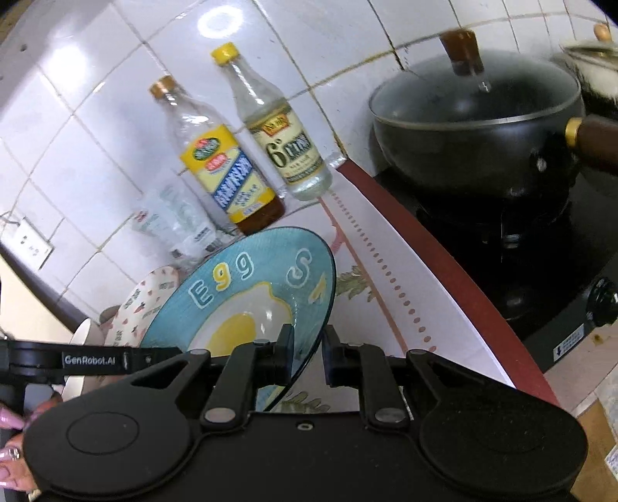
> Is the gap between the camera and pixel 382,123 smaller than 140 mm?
No.
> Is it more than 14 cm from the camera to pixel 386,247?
Yes.
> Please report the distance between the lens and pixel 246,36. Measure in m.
Close to 0.289 m.
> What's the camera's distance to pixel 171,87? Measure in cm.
It's 28.2 cm away.
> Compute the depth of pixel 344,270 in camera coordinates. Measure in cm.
Approximately 28.8 cm.
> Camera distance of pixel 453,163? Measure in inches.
It's roughly 8.2 in from the lens.
